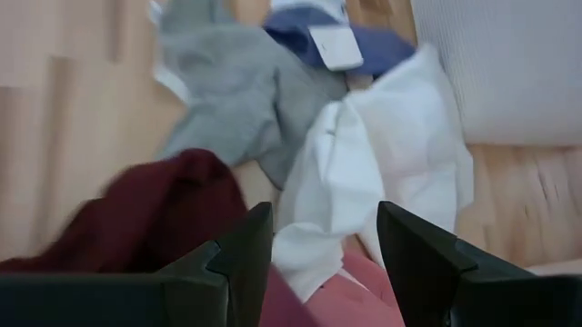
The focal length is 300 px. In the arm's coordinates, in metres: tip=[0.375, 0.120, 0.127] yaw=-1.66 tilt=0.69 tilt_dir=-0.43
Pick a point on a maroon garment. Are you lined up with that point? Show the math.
Maroon garment: at (159, 213)
Spot straight below the gripper: (286, 226)
Offset right in the image: about -0.070 m
Offset up in the image: about 0.006 m
Image right, in the arm's axes = (cos(yaw), sin(yaw)) = (cos(-1.66), sin(-1.66)) = (-0.089, -0.996)
Image up, in the arm's axes = (-sin(yaw), cos(yaw)) = (0.996, -0.089)
Move = offset right * image right + offset up * image up = -0.070 * (-0.089, -0.996) + 0.006 * (0.996, -0.089) = (0.012, 0.069) m
Goal = tip + move = (0.375, 0.120) + (0.012, 0.069) = (0.387, 0.189) m
Distance to move = sqrt(0.012^2 + 0.069^2) = 0.070 m
Lined up (within 0.02 m)? 0.070 >= 0.02, so no
